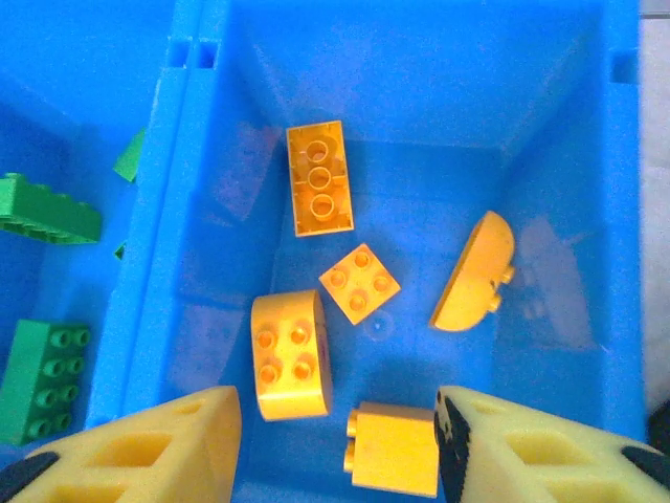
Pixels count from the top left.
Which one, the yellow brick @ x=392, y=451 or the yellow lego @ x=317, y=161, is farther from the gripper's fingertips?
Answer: the yellow lego
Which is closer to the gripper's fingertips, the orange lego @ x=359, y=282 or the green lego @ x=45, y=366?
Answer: the orange lego
